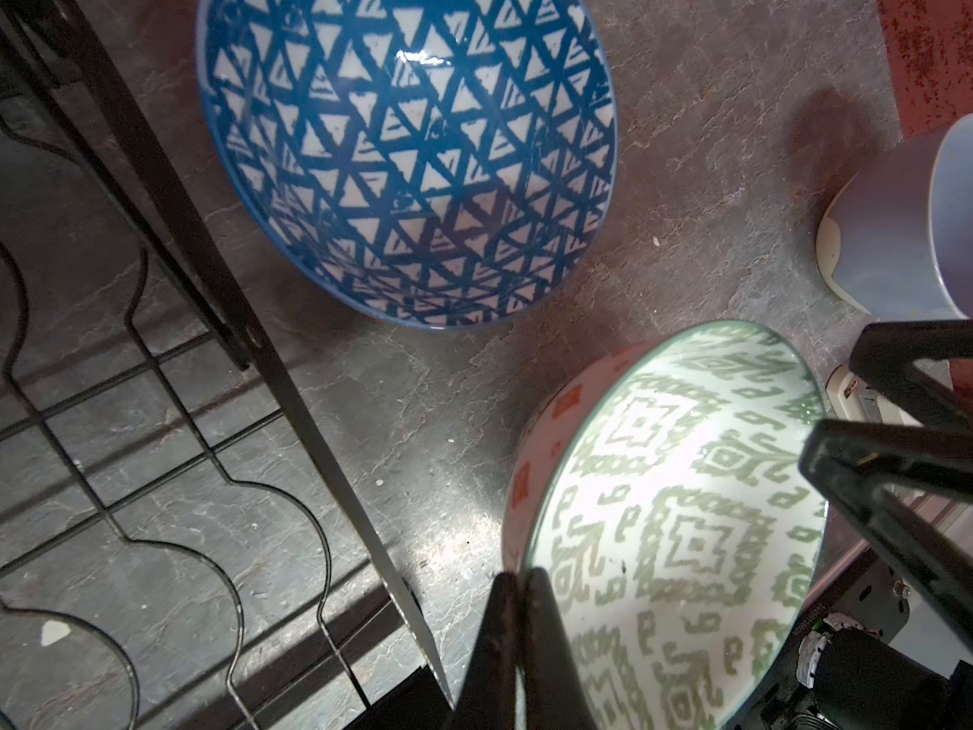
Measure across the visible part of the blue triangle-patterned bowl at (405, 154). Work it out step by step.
Actual span ≈ 11.4 cm
Opposite edges: (220, 158), (618, 158)
Apparent span = 618 - 220 = 398 px
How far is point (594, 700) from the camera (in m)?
0.133
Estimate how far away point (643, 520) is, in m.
0.165
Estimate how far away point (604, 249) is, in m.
0.245
